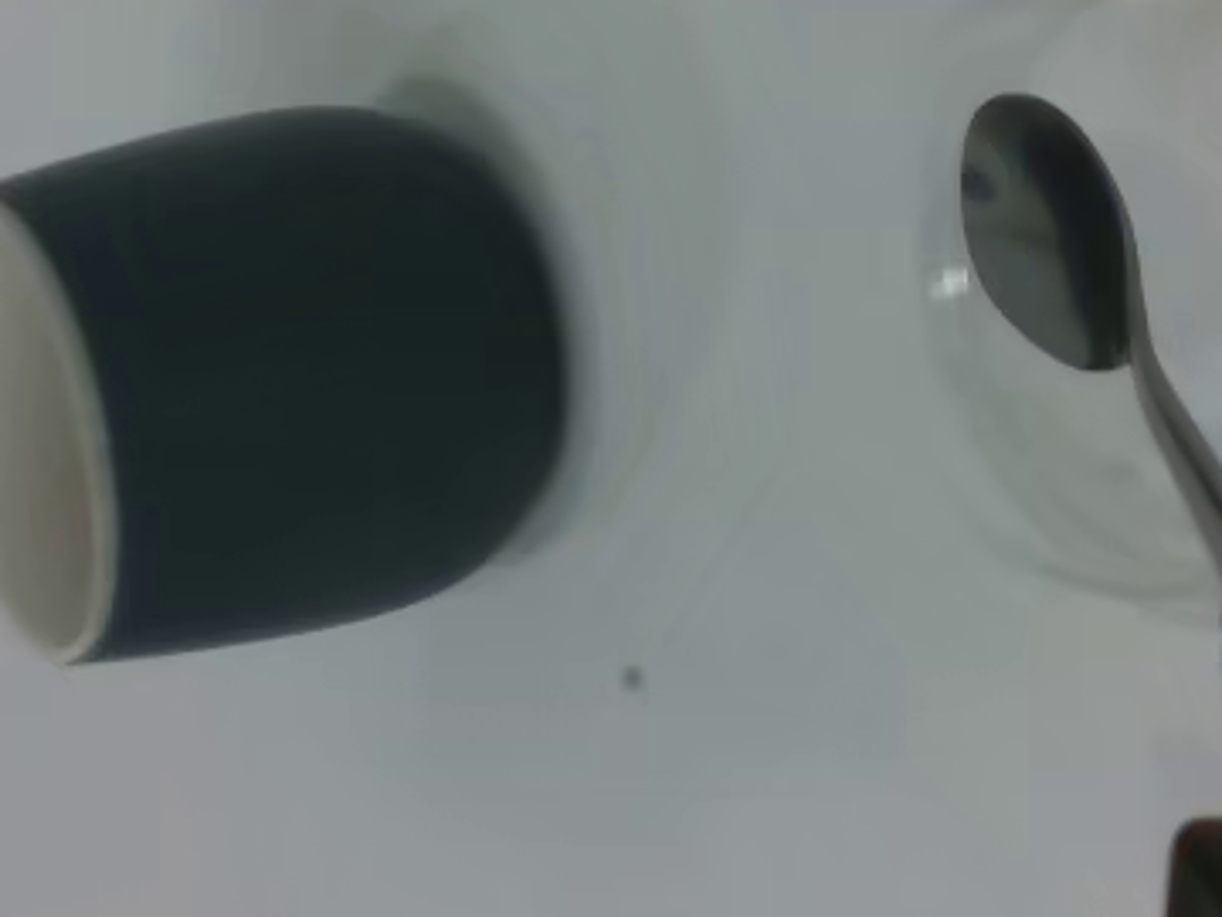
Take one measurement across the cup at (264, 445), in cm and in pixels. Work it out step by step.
Real size ≈ 8.6 cm
Endpoints: (207, 128), (298, 629)
Apparent size = √((298 - 207)² + (629 - 128)²) = 509 px
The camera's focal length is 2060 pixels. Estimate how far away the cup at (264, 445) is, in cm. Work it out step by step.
Distance = focal length · real size / apparent size = 2060 · 8.6 / 509 = 34.8 cm
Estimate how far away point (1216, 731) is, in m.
0.261
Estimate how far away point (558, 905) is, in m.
0.400
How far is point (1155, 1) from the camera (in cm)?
24.9
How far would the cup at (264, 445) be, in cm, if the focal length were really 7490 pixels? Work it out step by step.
Distance = focal length · real size / apparent size = 7490 · 8.6 / 509 = 126.6 cm
